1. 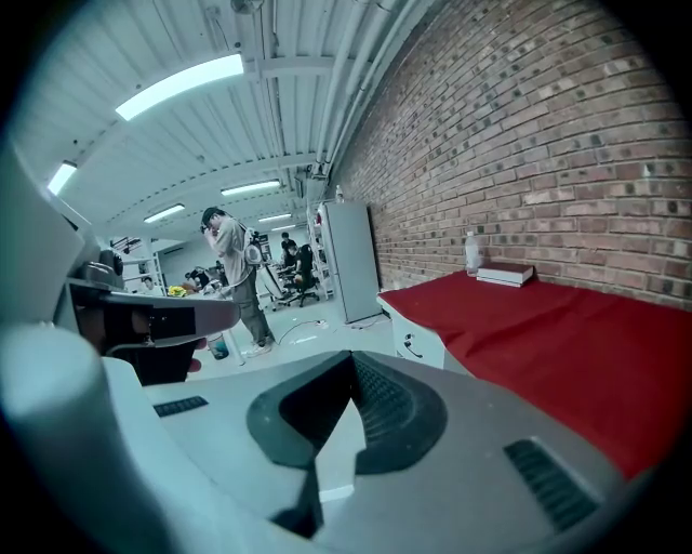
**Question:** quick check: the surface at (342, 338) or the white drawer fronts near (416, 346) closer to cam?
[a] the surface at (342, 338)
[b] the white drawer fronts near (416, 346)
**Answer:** [b]

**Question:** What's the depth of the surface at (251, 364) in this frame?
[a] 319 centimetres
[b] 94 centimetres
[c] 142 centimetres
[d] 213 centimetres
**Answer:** [c]

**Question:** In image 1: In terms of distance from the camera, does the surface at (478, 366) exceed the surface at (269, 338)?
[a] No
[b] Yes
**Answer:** [a]

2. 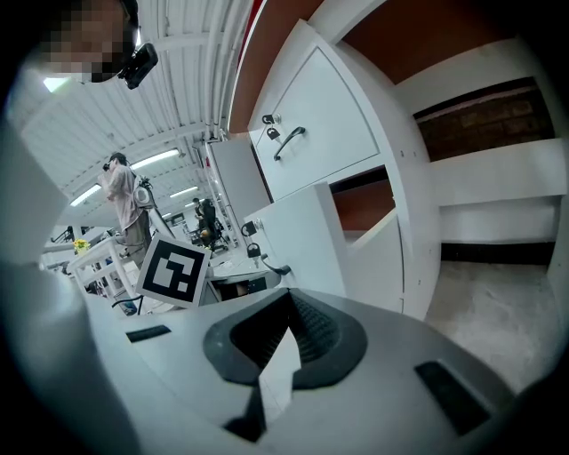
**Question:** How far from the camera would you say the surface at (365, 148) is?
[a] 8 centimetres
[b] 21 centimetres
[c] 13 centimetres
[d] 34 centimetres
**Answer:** [c]

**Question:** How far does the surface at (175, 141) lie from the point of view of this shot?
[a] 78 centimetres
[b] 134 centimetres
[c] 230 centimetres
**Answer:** [c]

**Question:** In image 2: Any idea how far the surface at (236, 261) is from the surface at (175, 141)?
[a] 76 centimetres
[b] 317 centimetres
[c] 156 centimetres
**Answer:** [b]

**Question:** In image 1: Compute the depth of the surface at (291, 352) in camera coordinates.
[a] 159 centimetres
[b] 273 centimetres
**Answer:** [a]

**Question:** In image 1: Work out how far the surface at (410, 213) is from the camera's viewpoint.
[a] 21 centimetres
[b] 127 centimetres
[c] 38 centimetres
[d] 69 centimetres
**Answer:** [b]

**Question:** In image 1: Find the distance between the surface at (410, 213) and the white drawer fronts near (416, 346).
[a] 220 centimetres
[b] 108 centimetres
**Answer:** [b]

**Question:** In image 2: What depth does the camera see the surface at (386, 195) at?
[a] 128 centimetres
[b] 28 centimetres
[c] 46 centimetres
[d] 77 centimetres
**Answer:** [b]

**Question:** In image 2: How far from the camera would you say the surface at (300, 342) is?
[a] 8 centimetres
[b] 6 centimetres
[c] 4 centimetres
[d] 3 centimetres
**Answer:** [a]

